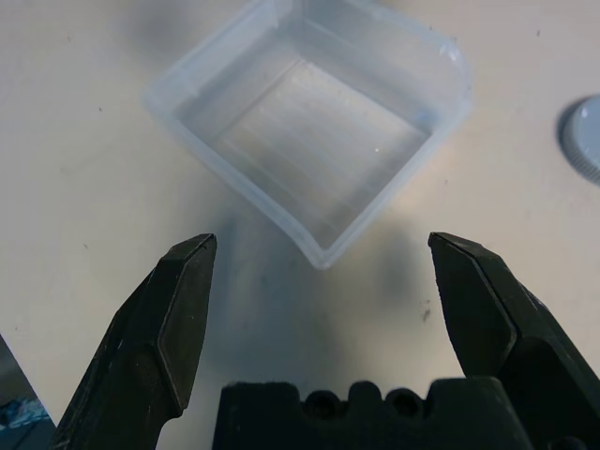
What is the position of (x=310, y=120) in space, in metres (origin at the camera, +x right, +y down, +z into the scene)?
(0.009, -0.057, 0.201)

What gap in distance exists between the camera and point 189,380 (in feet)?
0.303

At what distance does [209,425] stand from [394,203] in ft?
0.405

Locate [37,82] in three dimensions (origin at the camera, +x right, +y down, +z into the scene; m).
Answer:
(-0.177, -0.099, 0.254)

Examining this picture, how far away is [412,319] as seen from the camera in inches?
5.93

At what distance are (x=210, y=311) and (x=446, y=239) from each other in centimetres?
10.5

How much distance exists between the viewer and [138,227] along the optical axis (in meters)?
0.190

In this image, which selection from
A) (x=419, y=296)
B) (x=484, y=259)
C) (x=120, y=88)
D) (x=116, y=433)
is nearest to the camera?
(x=116, y=433)

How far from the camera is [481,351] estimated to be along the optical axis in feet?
0.292

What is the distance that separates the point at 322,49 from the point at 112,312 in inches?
7.20

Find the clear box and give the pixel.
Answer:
[310, 141]

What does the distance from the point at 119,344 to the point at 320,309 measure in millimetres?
96

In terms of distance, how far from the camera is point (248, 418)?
0.058 metres

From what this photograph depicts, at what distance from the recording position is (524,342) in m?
0.074

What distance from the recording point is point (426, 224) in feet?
0.547

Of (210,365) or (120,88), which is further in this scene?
(120,88)

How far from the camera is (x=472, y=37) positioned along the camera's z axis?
8.07 inches

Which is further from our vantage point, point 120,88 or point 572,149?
point 120,88
